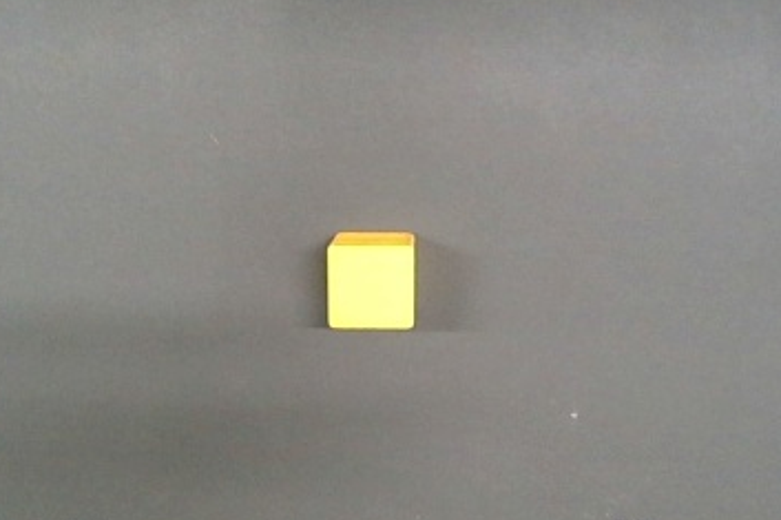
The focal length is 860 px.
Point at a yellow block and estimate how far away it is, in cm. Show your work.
Position in the image: (368, 264)
Edge pixels: (328, 281), (414, 281)
Size in pixels = 414 − 328 = 86 px
Physical size ≈ 5.0 cm
Depth = focal length × physical size / size in pixels = 860 × 5.0 / 86 = 50.0 cm
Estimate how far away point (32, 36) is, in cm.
52.9
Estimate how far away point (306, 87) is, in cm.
53.4
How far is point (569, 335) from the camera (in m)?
0.559
